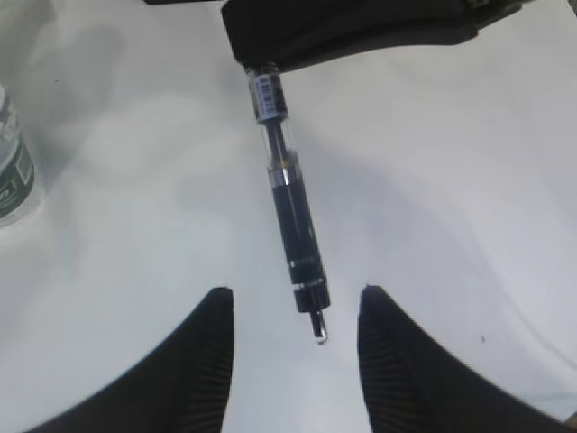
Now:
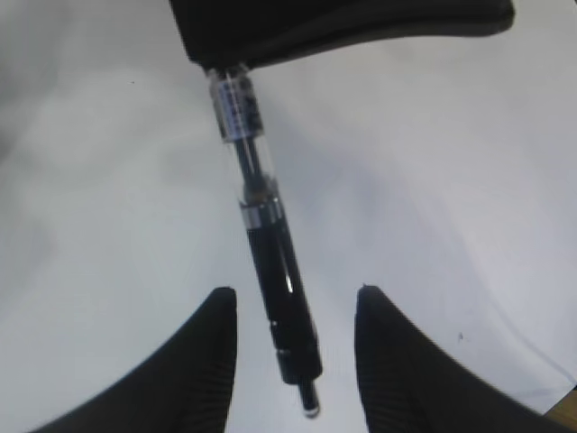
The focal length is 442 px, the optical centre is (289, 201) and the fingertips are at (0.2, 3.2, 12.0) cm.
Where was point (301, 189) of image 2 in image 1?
[323, 198]
